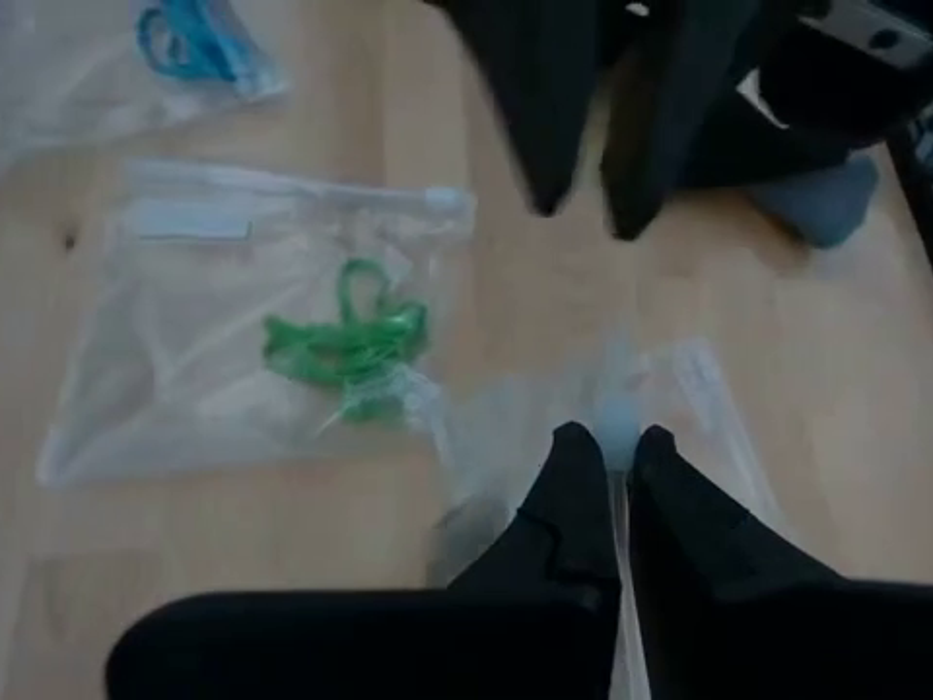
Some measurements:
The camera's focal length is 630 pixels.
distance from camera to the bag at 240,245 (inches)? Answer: 11 in.
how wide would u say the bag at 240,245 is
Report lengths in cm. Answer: 14 cm.
